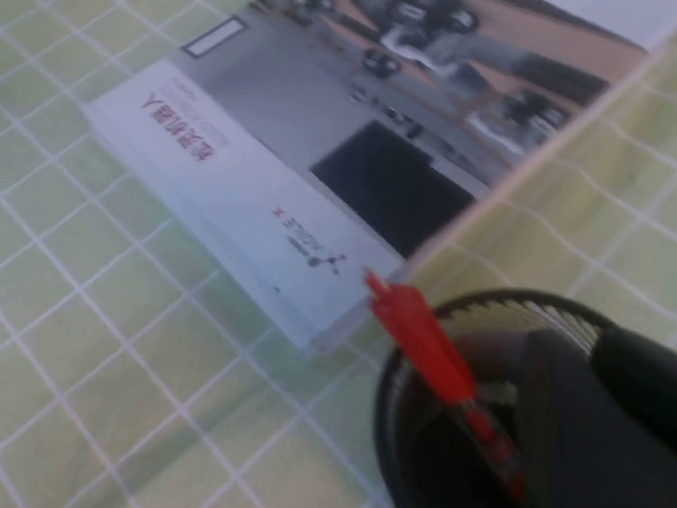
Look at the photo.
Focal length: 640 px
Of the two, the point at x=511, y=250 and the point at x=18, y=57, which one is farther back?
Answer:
The point at x=18, y=57 lies farther out.
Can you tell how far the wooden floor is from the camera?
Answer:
The camera can't see the wooden floor from here.
